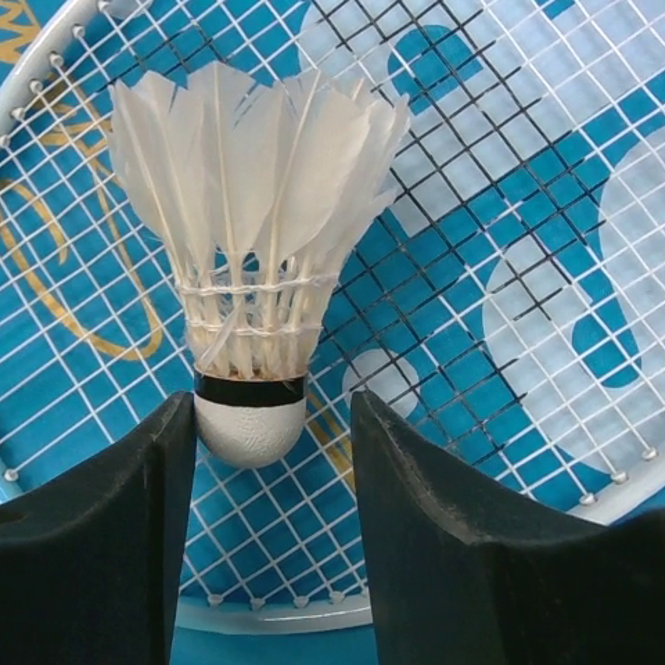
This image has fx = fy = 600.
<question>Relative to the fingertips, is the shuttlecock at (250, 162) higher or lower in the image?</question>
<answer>higher</answer>
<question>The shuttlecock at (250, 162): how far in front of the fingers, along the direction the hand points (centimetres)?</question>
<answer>2.0 centimetres</answer>
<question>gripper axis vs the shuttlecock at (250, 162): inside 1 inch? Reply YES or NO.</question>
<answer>NO</answer>
